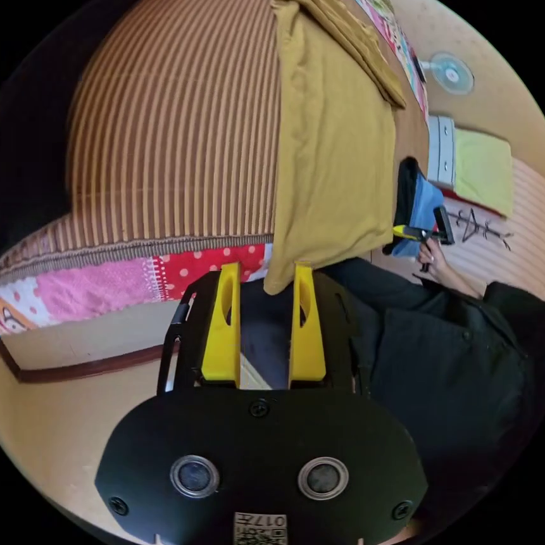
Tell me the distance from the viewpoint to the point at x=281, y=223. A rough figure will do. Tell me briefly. 25 centimeters.
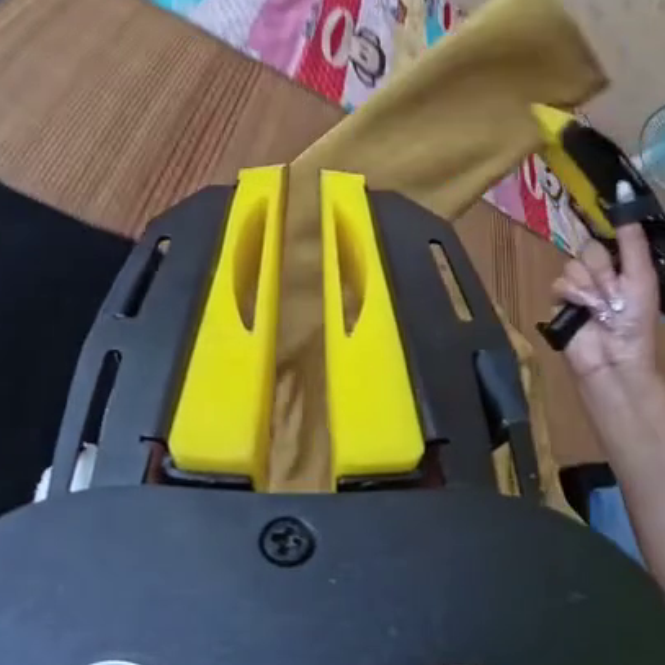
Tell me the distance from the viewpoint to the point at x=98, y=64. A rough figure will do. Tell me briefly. 56 centimeters.
